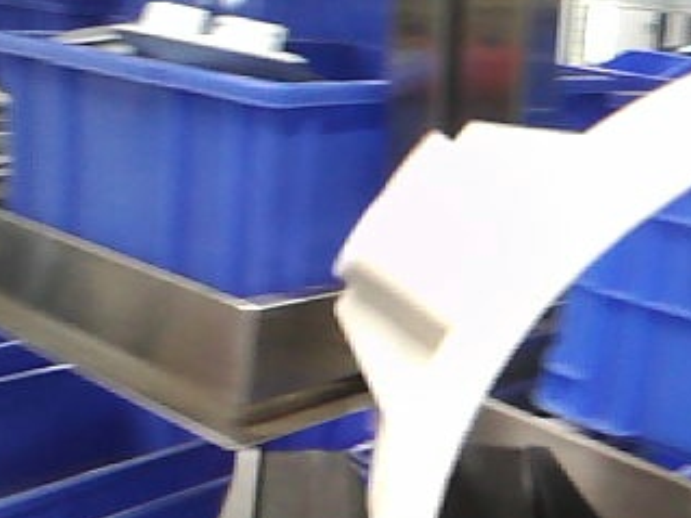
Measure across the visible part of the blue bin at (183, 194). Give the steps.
True size ≈ 14.7 cm
Edge pixels: (181, 274), (188, 68)
Size in pixels = √((188 - 181)² + (274 - 68)²) = 206 px
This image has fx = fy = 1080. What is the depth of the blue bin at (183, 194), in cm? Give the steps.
Depth = focal length · true size / size in pixels = 1080 · 14.7 / 206 = 77.1 cm
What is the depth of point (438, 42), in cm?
73.5
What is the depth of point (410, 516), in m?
0.093
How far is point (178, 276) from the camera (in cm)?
77.6
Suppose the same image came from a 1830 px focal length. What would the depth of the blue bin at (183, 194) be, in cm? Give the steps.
Depth = focal length · true size / size in pixels = 1830 · 14.7 / 206 = 130.6 cm
